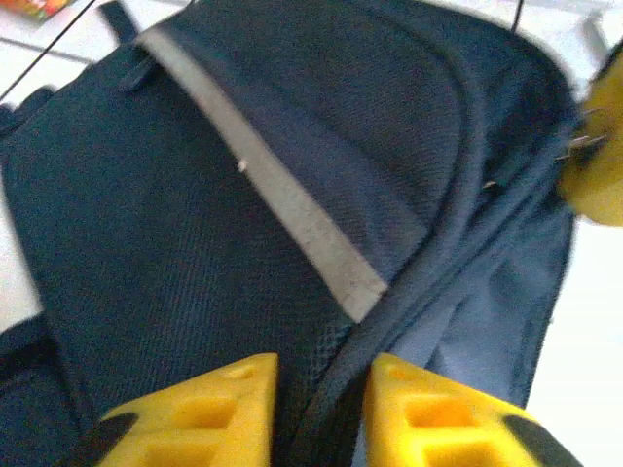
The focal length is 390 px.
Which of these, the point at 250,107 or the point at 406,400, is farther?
the point at 250,107

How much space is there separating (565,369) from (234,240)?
199mm

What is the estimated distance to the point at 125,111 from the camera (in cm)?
22.3

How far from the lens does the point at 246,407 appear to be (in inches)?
2.64

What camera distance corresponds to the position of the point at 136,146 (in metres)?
0.20

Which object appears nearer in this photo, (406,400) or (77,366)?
(406,400)

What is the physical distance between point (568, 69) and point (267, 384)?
359mm

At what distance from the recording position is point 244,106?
153mm

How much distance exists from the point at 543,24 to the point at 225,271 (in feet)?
1.19

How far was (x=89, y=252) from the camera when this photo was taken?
7.39 inches

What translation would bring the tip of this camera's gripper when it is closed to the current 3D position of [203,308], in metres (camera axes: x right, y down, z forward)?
(-0.040, -0.007, 0.048)

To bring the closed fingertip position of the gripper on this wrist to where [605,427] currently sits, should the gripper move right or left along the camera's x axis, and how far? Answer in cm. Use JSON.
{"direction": "right", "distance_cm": 15.4}

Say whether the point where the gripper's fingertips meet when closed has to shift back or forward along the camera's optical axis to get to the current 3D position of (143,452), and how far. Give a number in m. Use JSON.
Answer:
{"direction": "back", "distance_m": 0.036}

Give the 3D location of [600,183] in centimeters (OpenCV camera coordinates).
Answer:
(8.0, -1.4, 10.4)

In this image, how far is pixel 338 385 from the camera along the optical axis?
0.08 metres

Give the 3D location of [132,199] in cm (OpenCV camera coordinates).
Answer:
(-8.7, -1.8, 18.8)

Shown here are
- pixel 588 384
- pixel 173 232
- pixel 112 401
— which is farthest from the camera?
pixel 588 384

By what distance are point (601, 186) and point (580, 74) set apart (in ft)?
0.89

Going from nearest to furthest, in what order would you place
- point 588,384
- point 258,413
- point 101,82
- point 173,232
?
point 258,413
point 173,232
point 588,384
point 101,82

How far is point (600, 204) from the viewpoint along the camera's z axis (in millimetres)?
109

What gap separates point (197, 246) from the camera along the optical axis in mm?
156

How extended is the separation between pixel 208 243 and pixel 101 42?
1.037ft

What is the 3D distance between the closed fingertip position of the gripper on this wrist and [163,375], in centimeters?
7.0

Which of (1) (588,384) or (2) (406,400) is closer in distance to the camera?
(2) (406,400)

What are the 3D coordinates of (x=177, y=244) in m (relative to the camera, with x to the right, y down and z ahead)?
(-0.056, 0.004, 0.162)

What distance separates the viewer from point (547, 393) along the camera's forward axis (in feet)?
0.69
